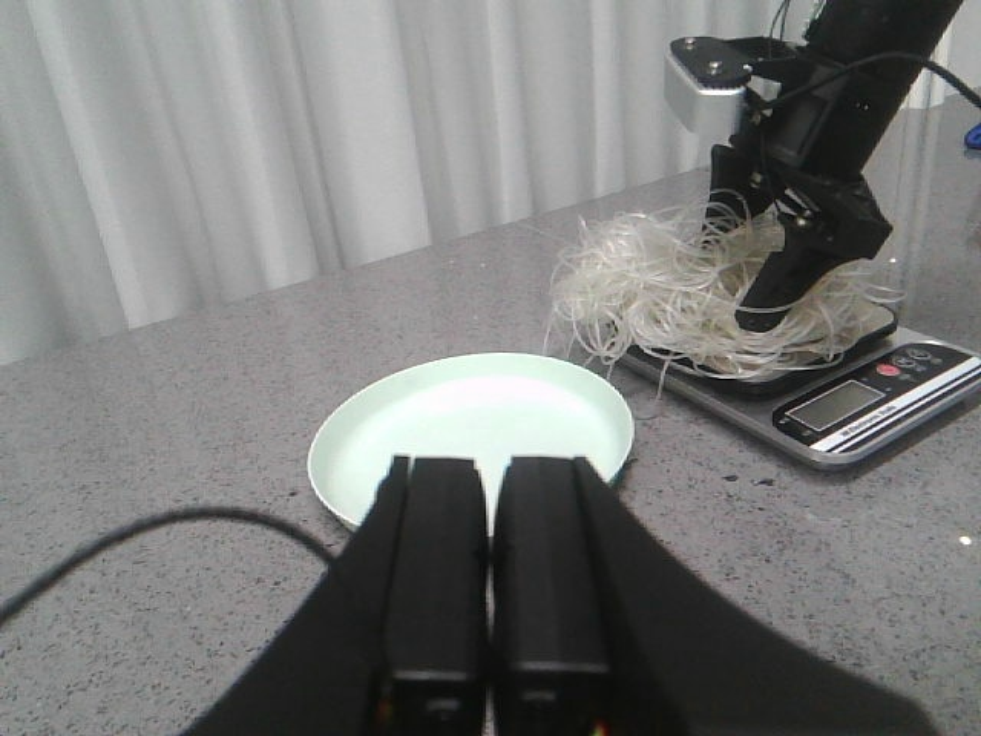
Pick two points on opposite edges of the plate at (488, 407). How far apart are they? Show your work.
Physical size ≈ 18.6 cm
Edge pixels: (311, 443), (633, 436)
Size in pixels = √((633 − 311)² + (443 − 436)²) = 322 px
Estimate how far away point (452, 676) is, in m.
0.072
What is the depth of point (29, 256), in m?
0.671
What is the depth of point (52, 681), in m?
0.334
